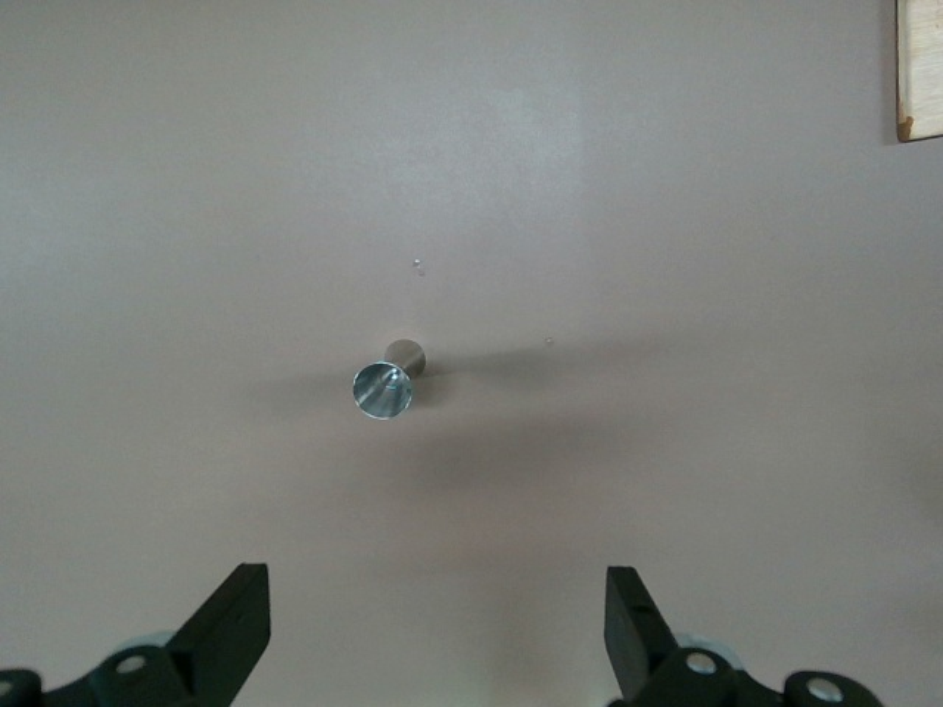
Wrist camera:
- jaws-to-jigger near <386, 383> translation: Left: 0.063 m, up: 0.017 m and forward: 0.297 m
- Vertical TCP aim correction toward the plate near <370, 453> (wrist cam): No plate in view
